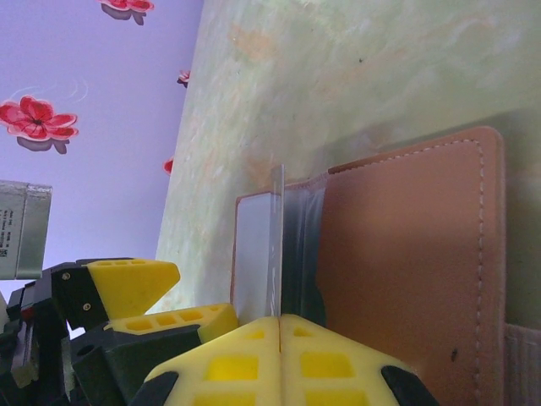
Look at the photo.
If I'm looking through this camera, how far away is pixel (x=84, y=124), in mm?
573 millimetres.
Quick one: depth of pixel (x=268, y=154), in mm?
201 millimetres.
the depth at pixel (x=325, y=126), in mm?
149 millimetres.
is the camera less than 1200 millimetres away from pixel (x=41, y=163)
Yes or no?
Yes.
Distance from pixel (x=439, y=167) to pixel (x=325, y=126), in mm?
74 millimetres.
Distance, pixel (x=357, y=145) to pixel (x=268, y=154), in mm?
83 millimetres.
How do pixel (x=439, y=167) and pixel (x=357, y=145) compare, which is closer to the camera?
Pixel (x=439, y=167).
